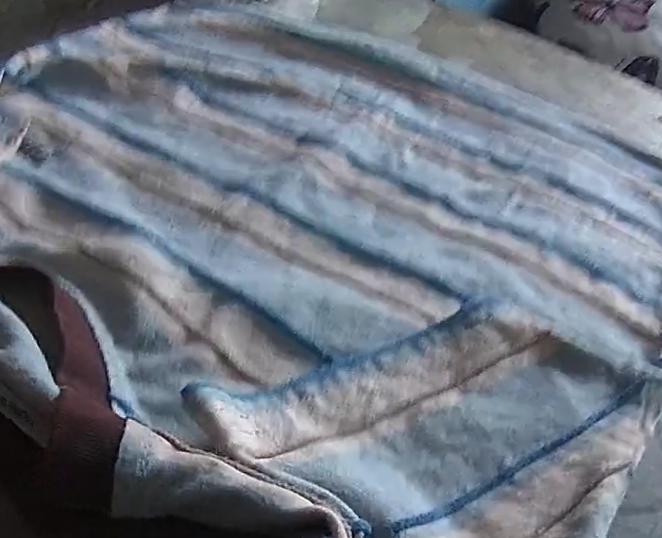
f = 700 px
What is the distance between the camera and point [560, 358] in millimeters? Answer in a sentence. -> Along the camera's viewing axis, point [560, 358] is 242 mm out.
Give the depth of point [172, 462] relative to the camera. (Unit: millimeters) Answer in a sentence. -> The scene depth at point [172, 462] is 152 mm.
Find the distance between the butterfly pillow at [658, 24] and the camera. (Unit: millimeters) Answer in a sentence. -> The butterfly pillow at [658, 24] appears at a camera distance of 1392 mm.
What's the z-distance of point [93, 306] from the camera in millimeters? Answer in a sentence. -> In this image, the depth of point [93, 306] is roughly 237 mm.
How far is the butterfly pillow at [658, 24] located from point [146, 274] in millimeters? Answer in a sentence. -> The vector from the butterfly pillow at [658, 24] to point [146, 274] has a length of 1499 mm.
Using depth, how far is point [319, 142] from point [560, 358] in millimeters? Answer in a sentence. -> The distance from point [319, 142] to point [560, 358] is 184 mm.
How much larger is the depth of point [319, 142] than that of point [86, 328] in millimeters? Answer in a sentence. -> Point [319, 142] is farther from the camera than point [86, 328] by 155 mm.
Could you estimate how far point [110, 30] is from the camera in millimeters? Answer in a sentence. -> In this image, the depth of point [110, 30] is roughly 459 mm.
